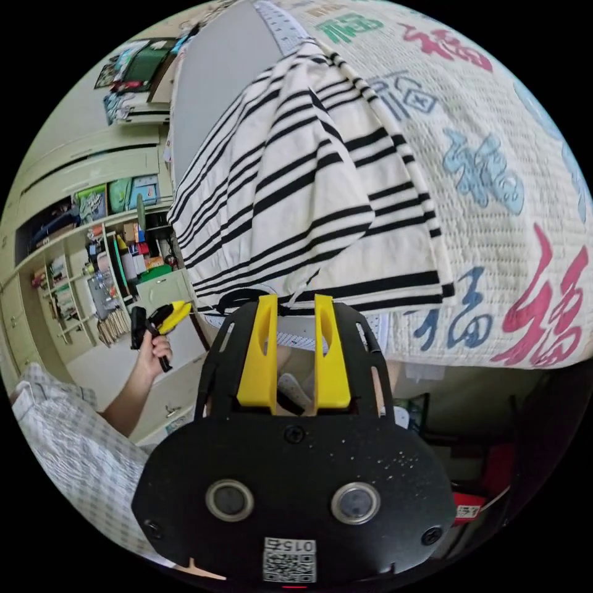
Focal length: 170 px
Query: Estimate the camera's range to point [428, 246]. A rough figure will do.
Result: 14 cm, roughly.
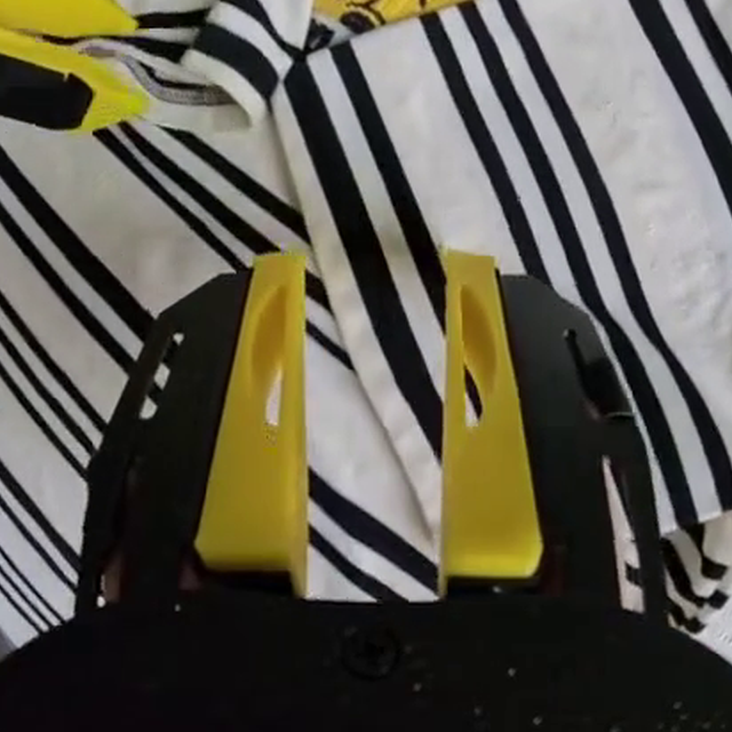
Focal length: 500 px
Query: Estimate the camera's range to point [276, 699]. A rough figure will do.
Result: 5 cm, roughly.
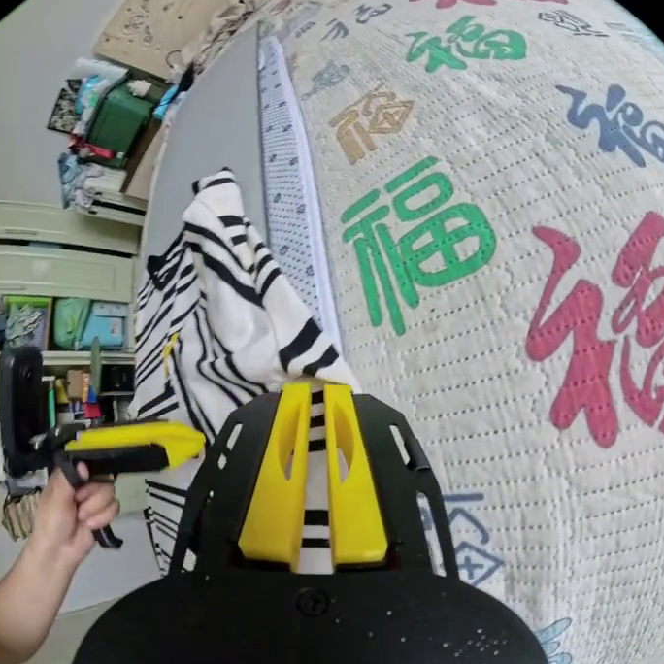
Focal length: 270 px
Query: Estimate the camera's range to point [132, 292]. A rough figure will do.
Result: 211 cm, roughly.
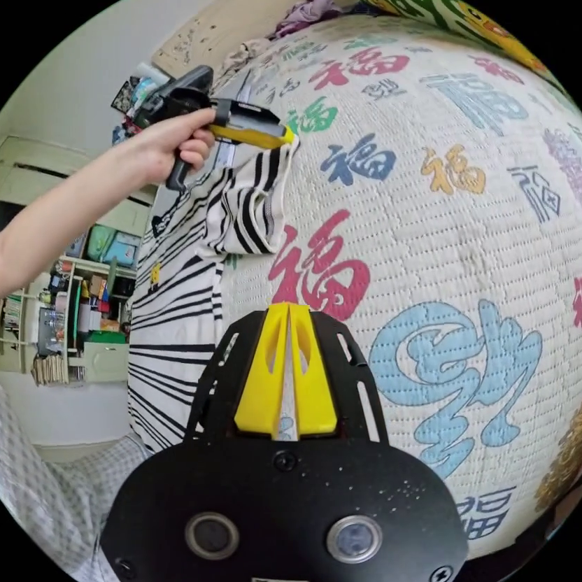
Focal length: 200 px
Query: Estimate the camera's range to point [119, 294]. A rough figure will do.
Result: 174 cm, roughly.
